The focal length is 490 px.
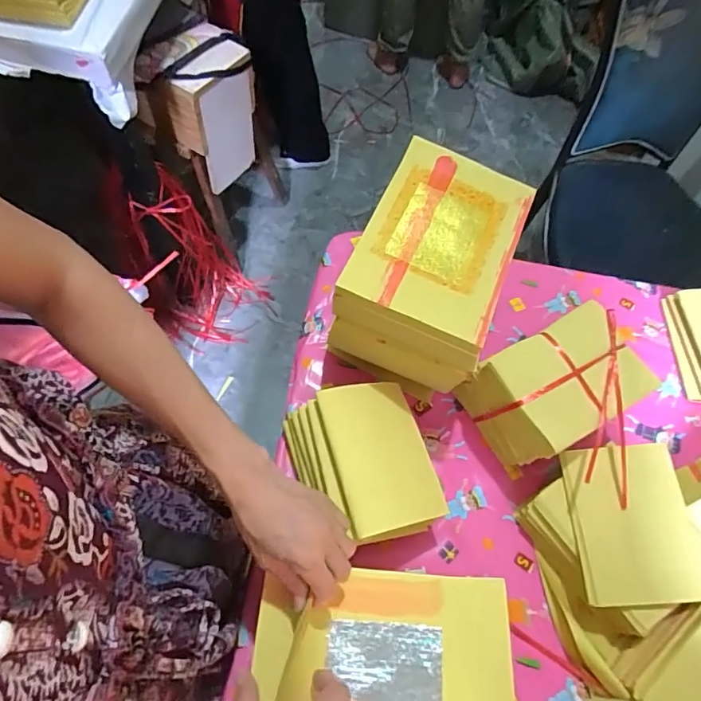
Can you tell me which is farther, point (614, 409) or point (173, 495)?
point (614, 409)

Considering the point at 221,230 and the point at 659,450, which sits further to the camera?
the point at 221,230

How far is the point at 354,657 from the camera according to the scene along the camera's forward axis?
0.456 metres

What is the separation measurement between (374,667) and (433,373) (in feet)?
0.972

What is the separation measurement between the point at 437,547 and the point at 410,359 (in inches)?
8.95

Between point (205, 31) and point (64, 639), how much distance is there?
1248mm

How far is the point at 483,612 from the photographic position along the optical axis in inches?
18.43

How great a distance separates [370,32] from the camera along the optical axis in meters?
2.117

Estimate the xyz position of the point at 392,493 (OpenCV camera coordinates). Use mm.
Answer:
(45, 153, 528)

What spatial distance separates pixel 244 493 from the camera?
41.2 centimetres

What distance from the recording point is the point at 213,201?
1.355 meters

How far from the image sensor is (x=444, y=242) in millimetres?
545

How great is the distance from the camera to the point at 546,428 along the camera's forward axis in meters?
0.529

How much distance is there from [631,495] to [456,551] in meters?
0.205

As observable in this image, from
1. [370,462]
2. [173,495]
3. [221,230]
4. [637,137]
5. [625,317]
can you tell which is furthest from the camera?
[221,230]

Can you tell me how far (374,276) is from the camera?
514 millimetres

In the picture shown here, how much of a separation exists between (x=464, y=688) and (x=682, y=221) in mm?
1276

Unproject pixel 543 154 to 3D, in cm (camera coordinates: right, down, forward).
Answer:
(75.4, -76.3, 193.0)

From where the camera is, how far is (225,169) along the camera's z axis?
1.294m

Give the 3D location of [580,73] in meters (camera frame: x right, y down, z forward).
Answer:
(0.891, -1.074, 1.919)

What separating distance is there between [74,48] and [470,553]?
967mm

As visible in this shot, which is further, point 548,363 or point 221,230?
point 221,230

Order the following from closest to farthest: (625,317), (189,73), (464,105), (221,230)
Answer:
1. (625,317)
2. (189,73)
3. (221,230)
4. (464,105)
